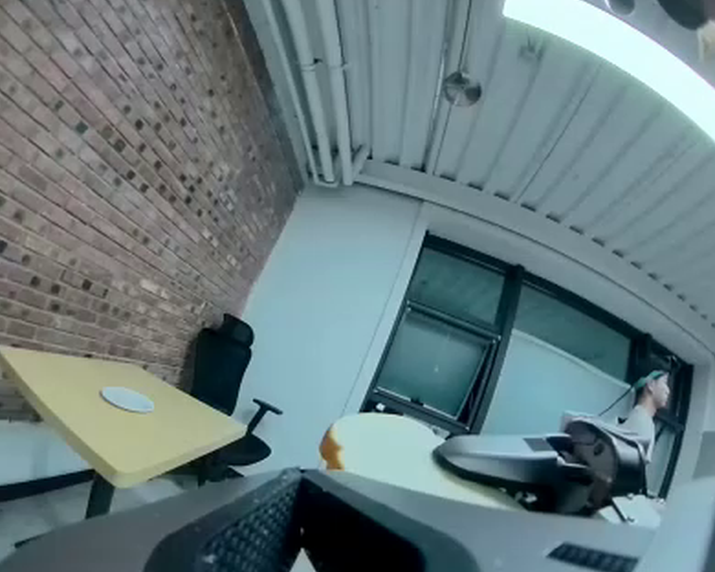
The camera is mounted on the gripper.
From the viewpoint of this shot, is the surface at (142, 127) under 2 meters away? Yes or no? Yes
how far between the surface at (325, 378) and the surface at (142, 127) 1.83 meters
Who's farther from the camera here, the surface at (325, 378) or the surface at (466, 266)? The surface at (466, 266)
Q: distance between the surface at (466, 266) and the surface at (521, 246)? 0.54 meters
